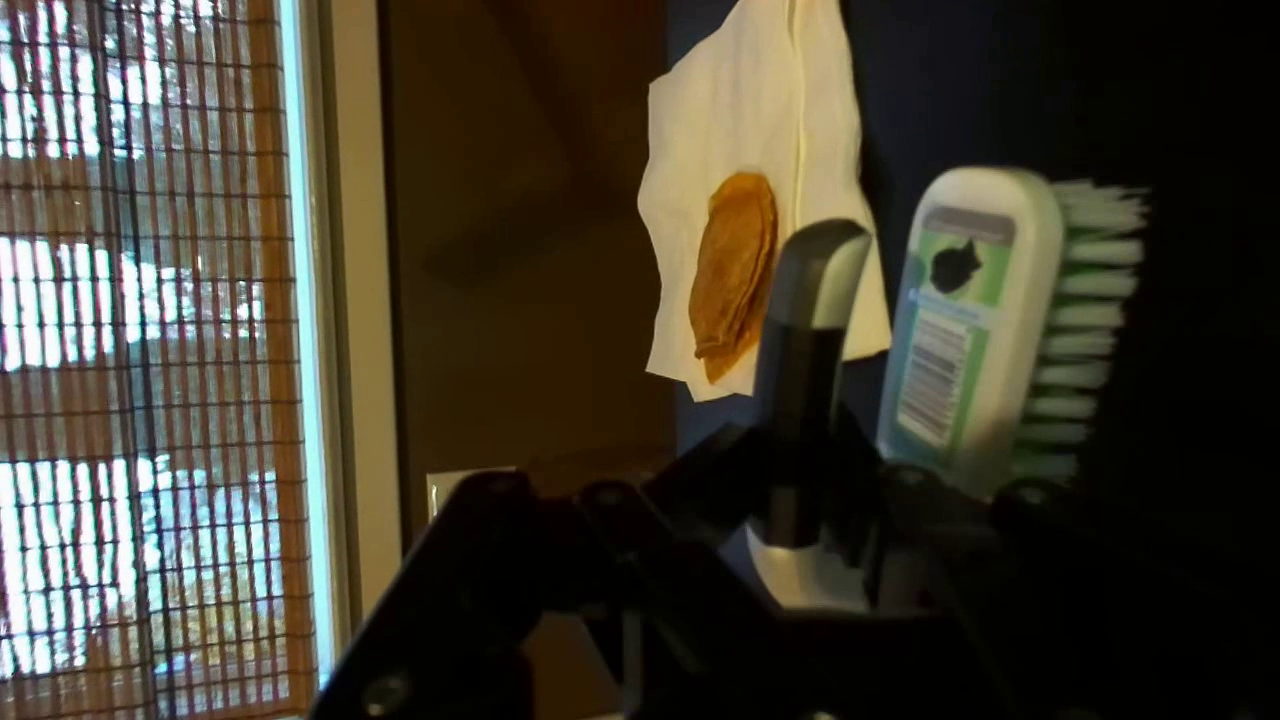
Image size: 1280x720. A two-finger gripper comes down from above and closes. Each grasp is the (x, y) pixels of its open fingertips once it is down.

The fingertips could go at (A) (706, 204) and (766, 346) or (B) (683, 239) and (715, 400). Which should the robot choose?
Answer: A

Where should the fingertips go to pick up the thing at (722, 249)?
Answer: [[704, 209], [739, 381]]

